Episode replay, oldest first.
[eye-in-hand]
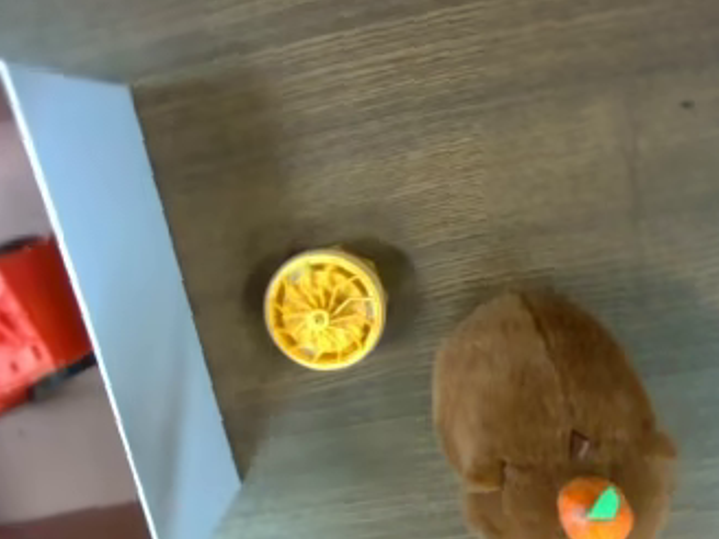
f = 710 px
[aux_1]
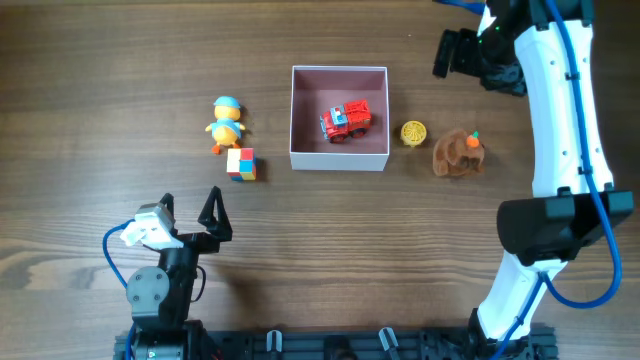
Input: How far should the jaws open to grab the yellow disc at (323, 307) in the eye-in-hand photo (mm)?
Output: approx. 51 mm
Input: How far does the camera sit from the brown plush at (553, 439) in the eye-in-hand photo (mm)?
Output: approx. 228 mm
